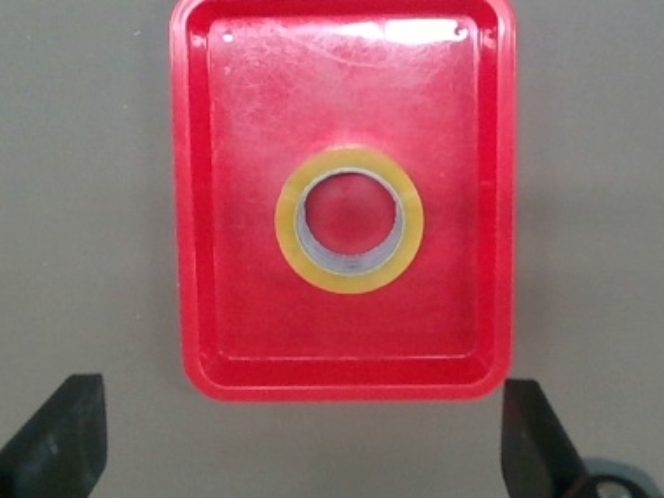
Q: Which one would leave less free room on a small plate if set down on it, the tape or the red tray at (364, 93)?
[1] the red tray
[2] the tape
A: [1] the red tray
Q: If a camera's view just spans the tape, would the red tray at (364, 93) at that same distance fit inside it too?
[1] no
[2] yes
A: [1] no
